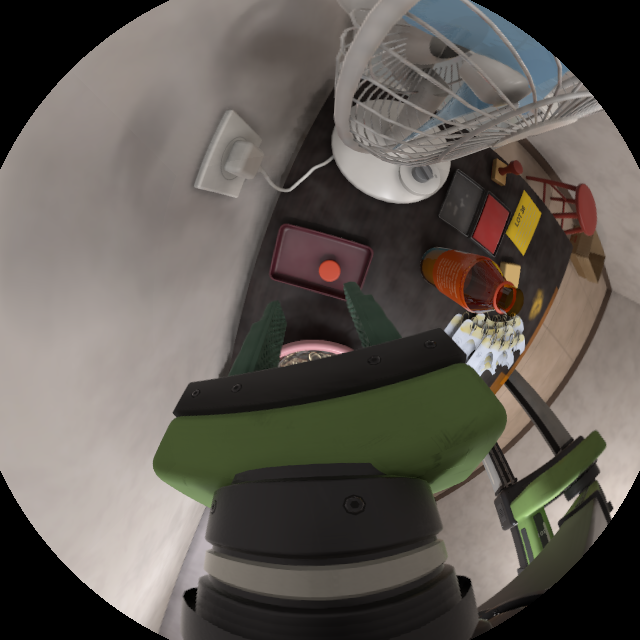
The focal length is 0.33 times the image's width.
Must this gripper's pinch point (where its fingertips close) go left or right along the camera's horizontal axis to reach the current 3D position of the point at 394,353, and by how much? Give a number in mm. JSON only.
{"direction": "right", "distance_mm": 30}

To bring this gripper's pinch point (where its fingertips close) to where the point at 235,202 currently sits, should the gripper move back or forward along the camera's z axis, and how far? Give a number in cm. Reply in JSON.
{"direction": "forward", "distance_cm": 4.8}

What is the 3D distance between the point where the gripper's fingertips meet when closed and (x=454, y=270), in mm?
181

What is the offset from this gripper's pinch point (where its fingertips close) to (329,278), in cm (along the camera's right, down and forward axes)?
(2.1, -5.5, 16.4)

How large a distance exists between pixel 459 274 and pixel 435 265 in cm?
7.2

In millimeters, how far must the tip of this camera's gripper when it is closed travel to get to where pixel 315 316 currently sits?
215

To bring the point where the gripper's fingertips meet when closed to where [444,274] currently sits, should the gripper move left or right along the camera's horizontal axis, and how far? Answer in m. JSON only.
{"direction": "right", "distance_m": 0.171}

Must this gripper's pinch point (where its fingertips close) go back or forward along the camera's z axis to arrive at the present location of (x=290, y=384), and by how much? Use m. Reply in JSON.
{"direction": "back", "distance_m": 0.117}

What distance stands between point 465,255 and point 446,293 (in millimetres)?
62

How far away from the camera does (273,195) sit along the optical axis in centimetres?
34.1

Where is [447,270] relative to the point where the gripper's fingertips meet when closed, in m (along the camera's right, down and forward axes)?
(0.172, -0.051, 0.054)

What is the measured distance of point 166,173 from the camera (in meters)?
0.106

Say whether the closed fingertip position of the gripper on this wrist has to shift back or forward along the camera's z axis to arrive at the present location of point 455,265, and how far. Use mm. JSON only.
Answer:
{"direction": "forward", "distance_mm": 38}

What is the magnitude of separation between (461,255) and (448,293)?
0.179 ft

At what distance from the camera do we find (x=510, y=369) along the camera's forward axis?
0.404m

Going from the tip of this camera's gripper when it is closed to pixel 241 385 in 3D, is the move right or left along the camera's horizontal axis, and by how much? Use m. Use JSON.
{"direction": "left", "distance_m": 0.024}

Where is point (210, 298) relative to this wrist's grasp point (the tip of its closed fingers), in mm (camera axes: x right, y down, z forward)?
(-159, -18, 105)

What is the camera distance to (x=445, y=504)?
193.0 centimetres

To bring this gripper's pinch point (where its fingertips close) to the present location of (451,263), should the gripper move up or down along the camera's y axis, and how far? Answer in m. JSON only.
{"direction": "up", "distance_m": 0.059}

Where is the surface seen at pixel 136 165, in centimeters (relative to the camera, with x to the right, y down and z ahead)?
(-12.0, -10.1, 7.5)
